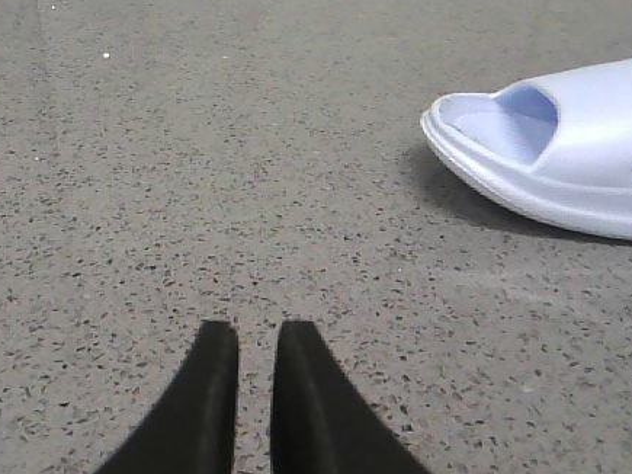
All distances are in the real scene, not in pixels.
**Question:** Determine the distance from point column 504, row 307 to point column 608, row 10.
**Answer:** 435 mm

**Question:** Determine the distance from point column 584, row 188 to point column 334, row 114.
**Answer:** 140 mm

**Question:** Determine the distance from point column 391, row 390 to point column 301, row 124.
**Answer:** 182 mm

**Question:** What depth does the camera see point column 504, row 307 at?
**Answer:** 250 mm

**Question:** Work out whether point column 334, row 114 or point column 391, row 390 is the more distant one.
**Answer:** point column 334, row 114

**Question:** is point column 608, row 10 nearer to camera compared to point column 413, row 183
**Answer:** no

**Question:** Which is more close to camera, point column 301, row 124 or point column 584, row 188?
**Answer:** point column 584, row 188

